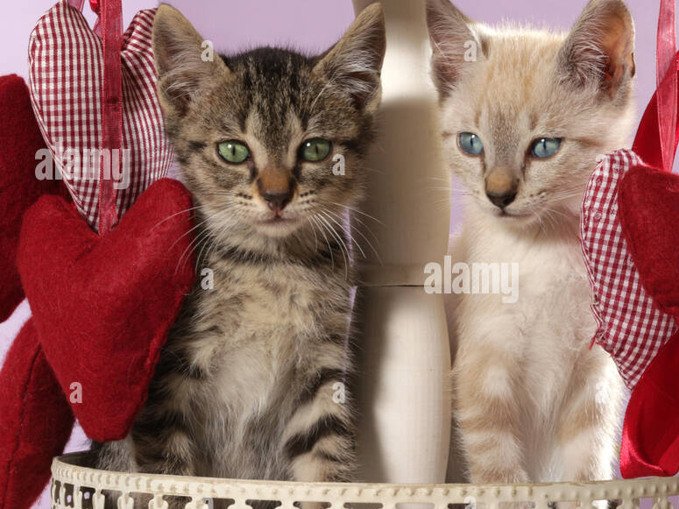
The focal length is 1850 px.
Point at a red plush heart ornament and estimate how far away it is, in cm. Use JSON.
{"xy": [106, 300], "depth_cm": 68.5}
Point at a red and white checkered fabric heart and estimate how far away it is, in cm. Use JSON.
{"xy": [619, 274], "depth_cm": 67.7}
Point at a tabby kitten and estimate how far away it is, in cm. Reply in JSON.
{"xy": [532, 227], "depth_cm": 76.8}
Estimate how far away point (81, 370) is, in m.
0.697
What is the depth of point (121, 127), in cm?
74.2
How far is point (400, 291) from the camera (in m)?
0.762
